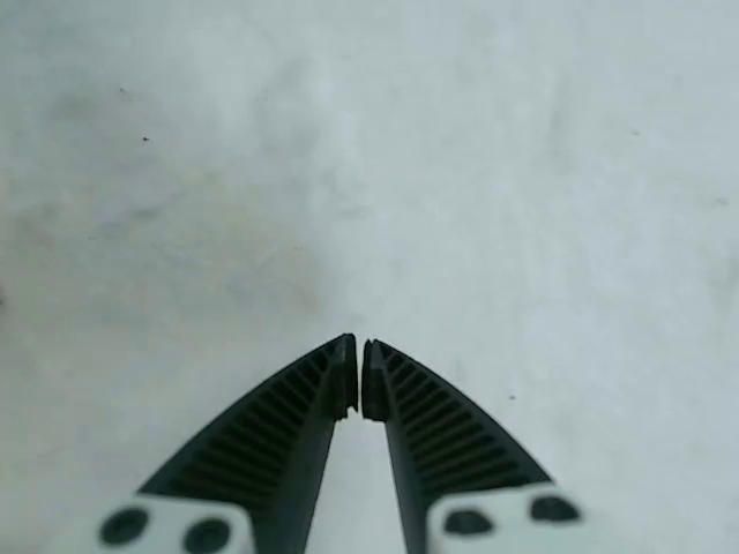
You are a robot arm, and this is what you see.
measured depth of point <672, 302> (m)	0.148
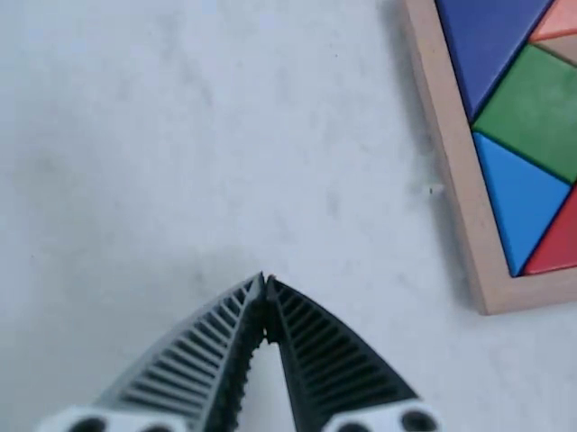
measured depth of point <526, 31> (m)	0.145
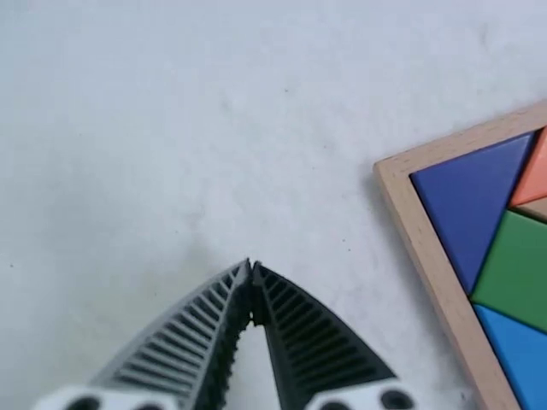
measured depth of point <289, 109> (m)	0.162
